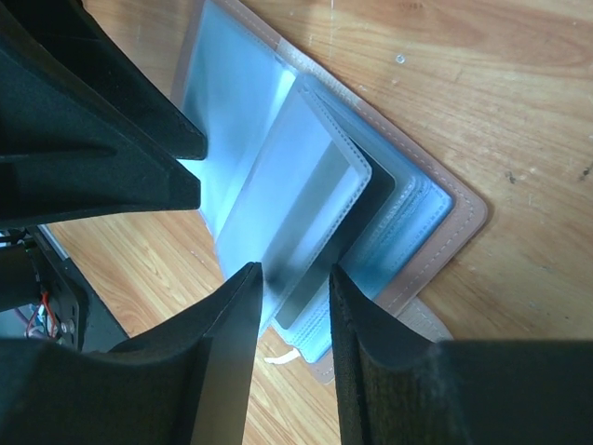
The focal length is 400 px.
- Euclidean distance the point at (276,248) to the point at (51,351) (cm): 12.2
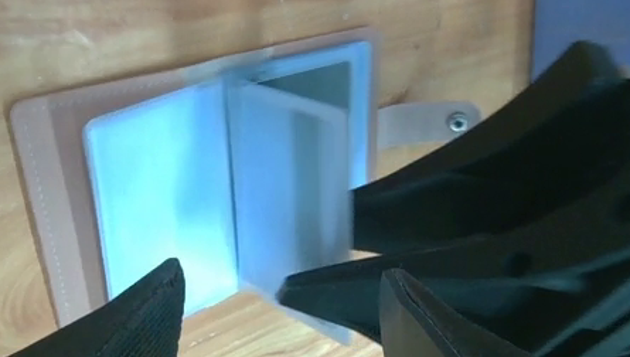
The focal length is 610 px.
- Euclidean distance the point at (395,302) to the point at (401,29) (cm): 19.1
